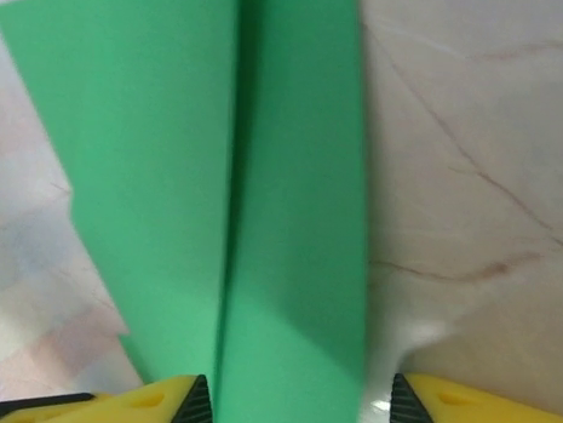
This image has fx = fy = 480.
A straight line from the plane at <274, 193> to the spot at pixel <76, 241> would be 9.5 centimetres long.
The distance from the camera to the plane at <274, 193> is 9.0 centimetres.
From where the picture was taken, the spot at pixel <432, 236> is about 7.6 centimetres away.
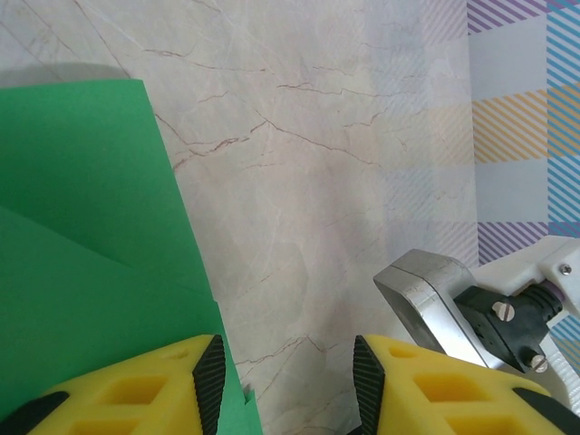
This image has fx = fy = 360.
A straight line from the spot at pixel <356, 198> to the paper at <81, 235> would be 13.6 centimetres long.
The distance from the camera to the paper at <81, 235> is 7.3 centimetres.
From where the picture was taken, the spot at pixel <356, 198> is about 18.3 centimetres away.
